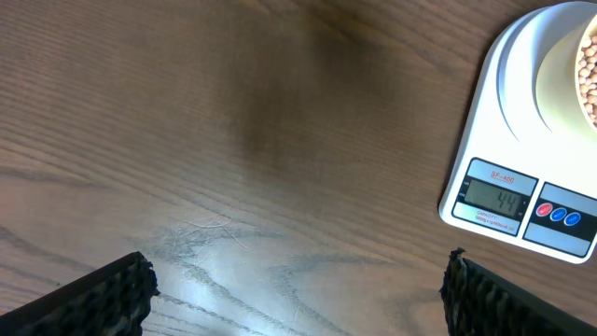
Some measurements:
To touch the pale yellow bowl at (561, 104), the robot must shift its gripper 19.7 cm to the right, 1.6 cm up and 15.5 cm forward.
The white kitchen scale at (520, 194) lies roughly 26.0 cm from the fingertips.
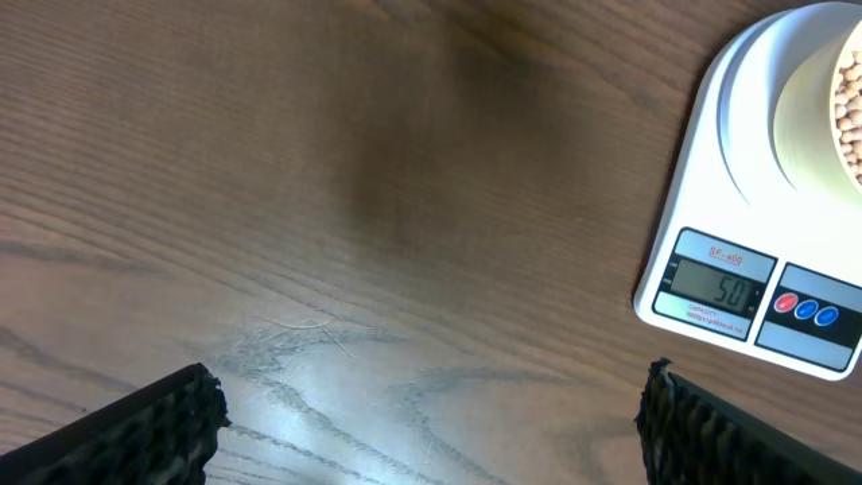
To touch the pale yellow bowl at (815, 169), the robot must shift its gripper 20.3 cm to the right, 0.6 cm up and 15.4 cm forward.
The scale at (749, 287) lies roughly 25.9 cm from the fingertips.
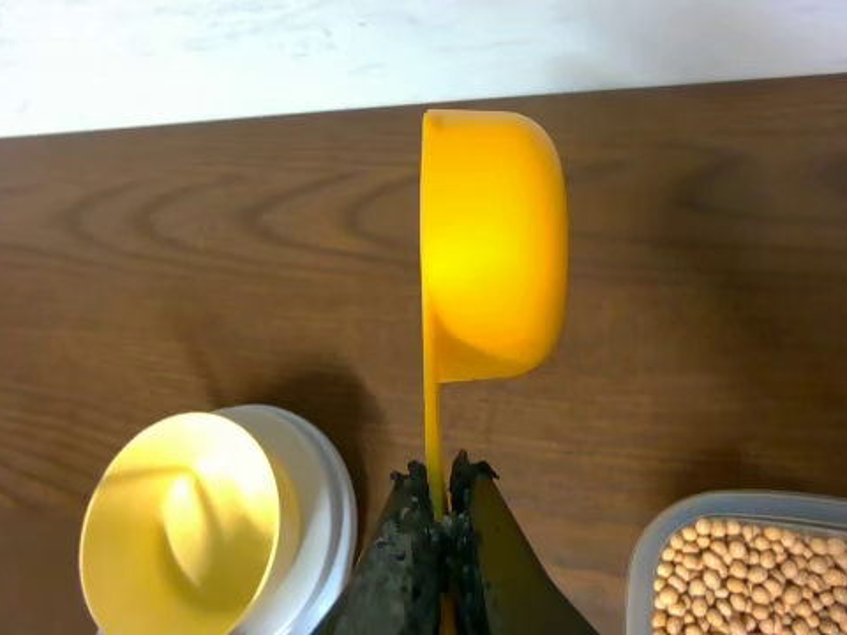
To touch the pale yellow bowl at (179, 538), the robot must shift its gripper 14.7 cm to the left, 18.8 cm down and 17.7 cm forward.
